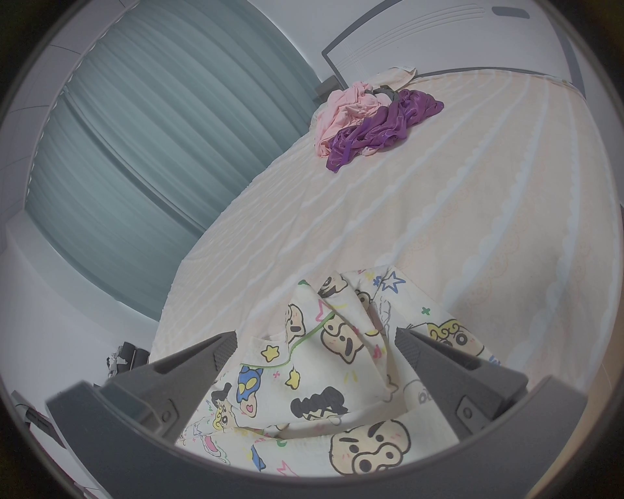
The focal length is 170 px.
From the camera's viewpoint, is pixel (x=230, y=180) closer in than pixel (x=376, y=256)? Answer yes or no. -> No.
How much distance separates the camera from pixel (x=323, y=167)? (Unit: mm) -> 438mm.
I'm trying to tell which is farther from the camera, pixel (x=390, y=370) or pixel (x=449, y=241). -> Pixel (x=449, y=241).
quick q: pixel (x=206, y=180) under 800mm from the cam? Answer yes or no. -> No.
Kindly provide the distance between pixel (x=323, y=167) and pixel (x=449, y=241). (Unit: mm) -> 387mm.
